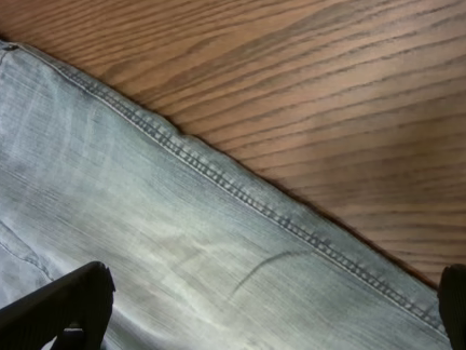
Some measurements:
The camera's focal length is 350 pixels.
Exchanging the stitched hem at x=152, y=128 with the denim at x=80, y=186, does the denim at x=80, y=186 travel toward the image's right or left side?
right

Would denying that the stitched hem at x=152, y=128 is to the right of the denim at x=80, y=186 be a mistake?
yes

